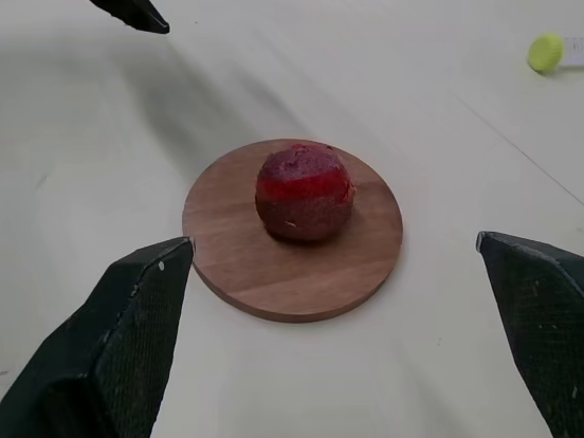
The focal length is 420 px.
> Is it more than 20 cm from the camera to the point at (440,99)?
yes
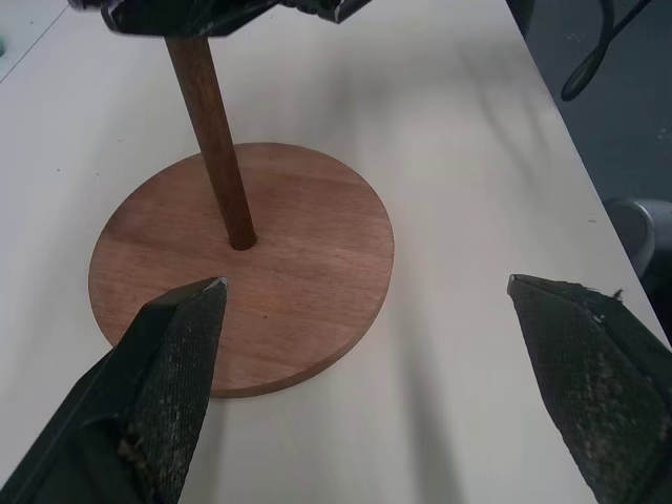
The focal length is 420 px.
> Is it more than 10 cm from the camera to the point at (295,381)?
yes
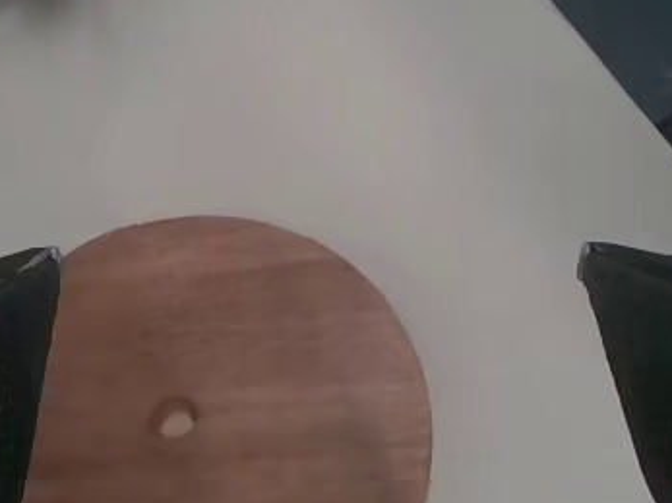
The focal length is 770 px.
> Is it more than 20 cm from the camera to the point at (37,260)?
no
